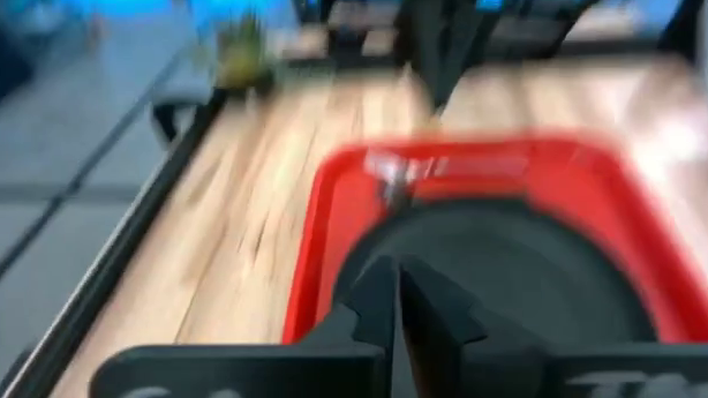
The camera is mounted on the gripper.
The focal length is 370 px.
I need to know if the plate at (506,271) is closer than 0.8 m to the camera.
Yes

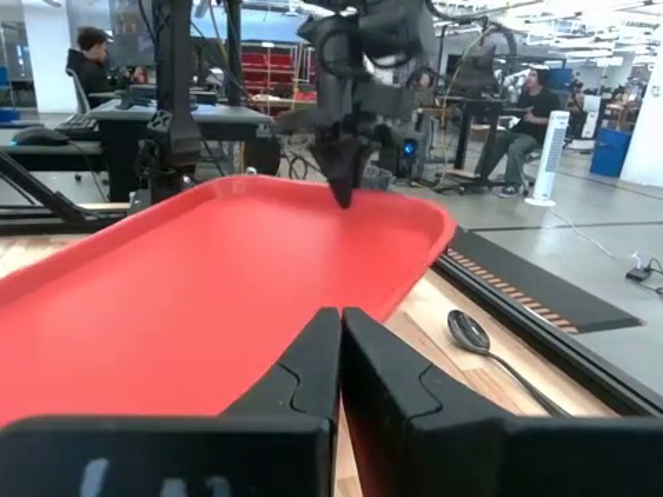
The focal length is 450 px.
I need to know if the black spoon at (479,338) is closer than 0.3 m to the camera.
No

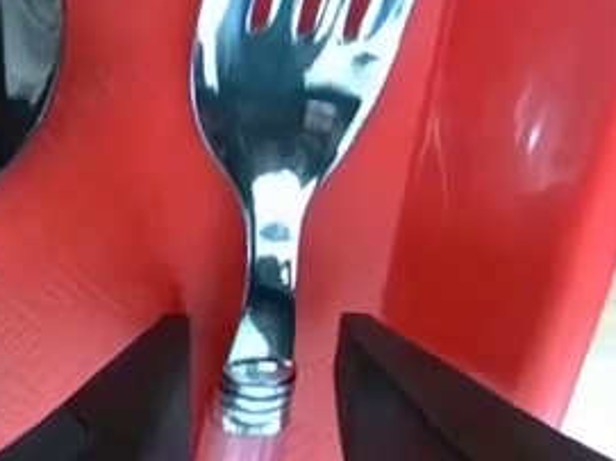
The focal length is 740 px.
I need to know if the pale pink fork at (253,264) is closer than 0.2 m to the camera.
Yes

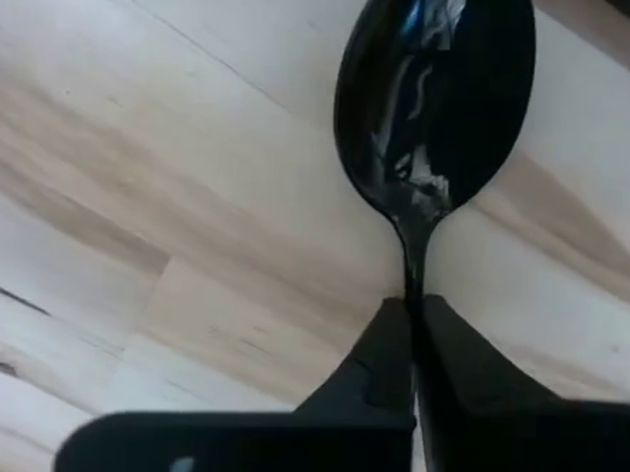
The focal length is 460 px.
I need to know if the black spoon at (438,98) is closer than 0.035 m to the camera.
No

